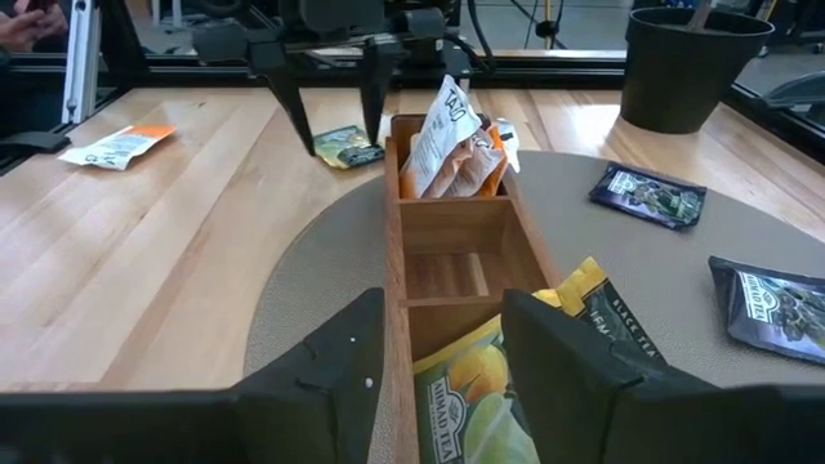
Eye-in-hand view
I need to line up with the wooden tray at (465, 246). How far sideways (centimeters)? 2.4 right
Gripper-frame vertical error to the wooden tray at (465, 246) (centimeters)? 4.2 down
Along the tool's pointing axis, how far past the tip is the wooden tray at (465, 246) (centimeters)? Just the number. 14.4
